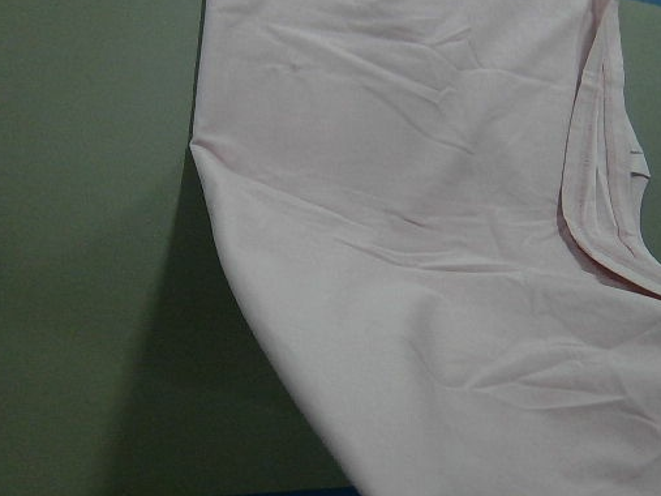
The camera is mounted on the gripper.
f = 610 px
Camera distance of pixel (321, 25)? Looks like 0.422 metres.
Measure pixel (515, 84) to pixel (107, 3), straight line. Around 0.294 metres, point to point.
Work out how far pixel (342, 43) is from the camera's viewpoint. That's 0.426 metres.
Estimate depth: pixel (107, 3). It's roughly 0.383 metres from the lens.
